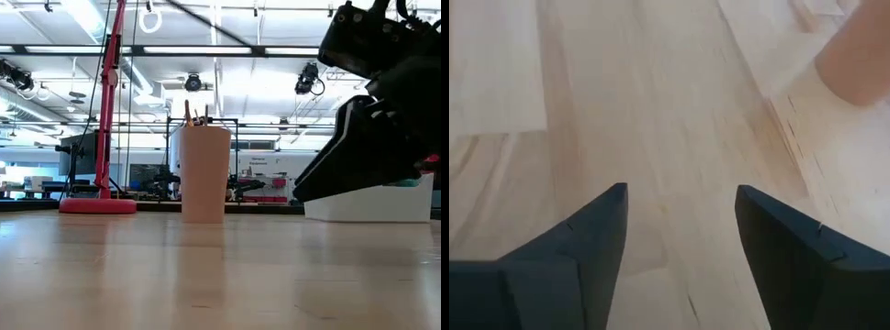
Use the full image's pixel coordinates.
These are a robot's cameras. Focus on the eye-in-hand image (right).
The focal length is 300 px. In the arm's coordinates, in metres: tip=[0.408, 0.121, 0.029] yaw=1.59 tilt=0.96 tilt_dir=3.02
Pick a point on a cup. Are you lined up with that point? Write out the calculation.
Cup: pixel (882, 46)
Where the gripper would land if lowered vertically: (665, 247)
Gap right in the image ≈ 0.131 m
Gap up in the image ≈ 0.124 m
Image right, in the arm's axes = (cos(yaw), sin(yaw)) = (cos(1.59), sin(1.59)) = (-0.019, 1.000)
Image up, in the arm's axes = (-sin(yaw), cos(yaw)) = (-1.000, -0.019)
Move = gap right × image right + gap up × image up = 0.131 × (-0.019, 1.000) + 0.124 × (-1.000, -0.019) = (-0.126, 0.129) m
New position = tip + move = (0.408, 0.121) + (-0.126, 0.129) = (0.282, 0.250) m
Length of the move = √((-0.126)² + 0.129²) = 0.180 m
Lined up (within 0.02 m)? 0.180 ≥ 0.02, so no
